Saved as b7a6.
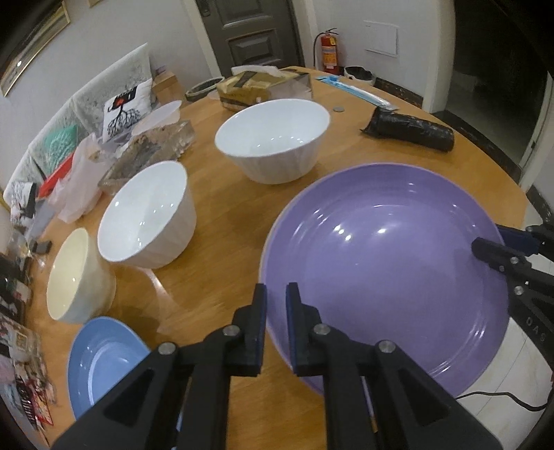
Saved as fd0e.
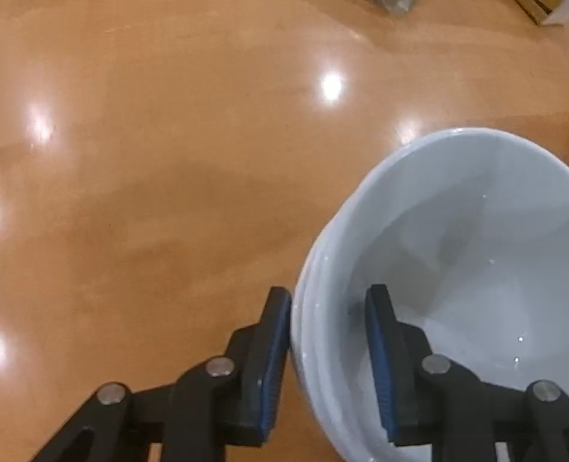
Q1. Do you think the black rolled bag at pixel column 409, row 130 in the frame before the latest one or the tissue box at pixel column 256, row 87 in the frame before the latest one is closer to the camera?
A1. The black rolled bag.

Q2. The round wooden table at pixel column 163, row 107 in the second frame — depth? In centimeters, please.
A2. 20 cm.

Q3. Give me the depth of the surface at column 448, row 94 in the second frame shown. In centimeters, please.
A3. 24 cm.

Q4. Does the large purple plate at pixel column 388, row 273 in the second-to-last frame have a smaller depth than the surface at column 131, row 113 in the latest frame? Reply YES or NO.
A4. YES.

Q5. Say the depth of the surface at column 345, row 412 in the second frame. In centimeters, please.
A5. 8 cm.

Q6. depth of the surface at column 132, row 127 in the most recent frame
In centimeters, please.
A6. 19 cm.

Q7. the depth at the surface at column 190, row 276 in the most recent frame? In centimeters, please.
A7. 18 cm.

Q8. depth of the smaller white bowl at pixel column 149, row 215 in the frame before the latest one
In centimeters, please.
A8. 22 cm.

